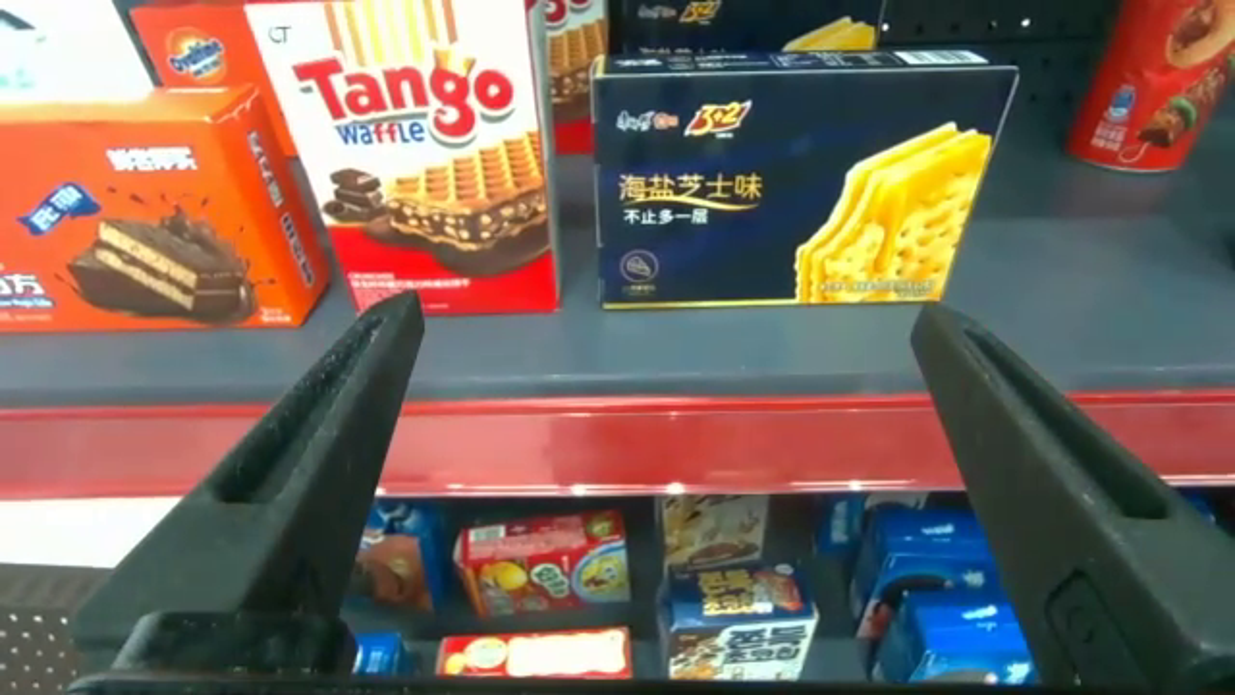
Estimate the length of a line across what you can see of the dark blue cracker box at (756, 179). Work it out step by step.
Real size ≈ 15.8 cm
Endpoints: (596, 182), (980, 175)
Size in the image = sqrt((980 - 596)^2 + (182 - 175)^2) = 384 px
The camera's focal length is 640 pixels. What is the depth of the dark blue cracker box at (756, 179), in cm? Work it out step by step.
Depth = focal length * real size / size in the image = 640 * 15.8 / 384 = 26.3 cm
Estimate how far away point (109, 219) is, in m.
0.269
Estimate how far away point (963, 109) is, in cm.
24.5
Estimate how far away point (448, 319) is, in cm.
30.1
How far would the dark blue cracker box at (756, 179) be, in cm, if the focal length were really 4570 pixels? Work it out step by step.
Depth = focal length * real size / size in the image = 4570 * 15.8 / 384 = 188.0 cm
